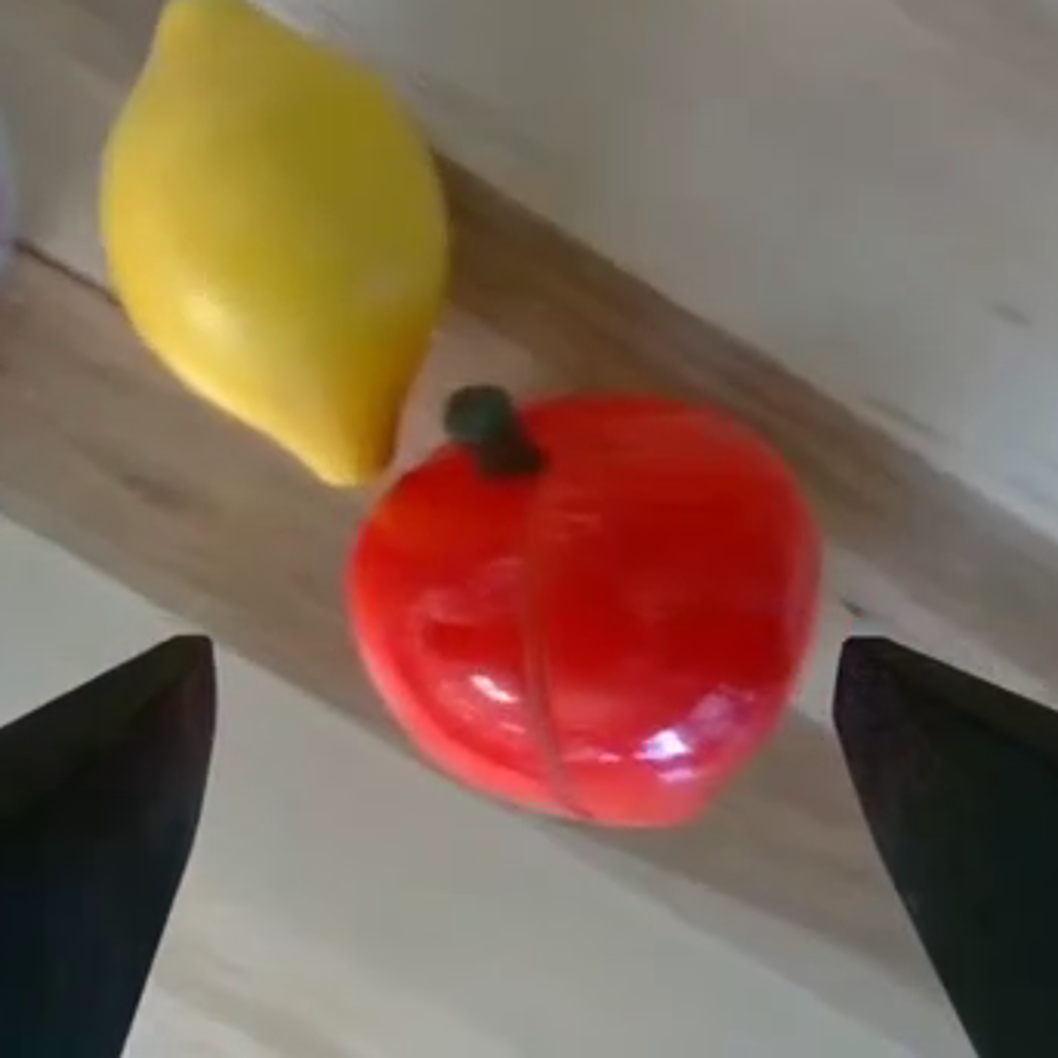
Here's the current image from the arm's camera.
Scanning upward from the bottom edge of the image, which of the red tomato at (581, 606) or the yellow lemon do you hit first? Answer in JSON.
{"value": "the red tomato"}

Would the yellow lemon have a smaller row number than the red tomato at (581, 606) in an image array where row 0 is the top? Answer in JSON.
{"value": "yes"}

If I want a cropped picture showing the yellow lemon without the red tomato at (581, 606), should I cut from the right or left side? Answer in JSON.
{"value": "right"}

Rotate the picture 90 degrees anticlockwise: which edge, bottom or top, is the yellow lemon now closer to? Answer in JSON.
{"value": "bottom"}

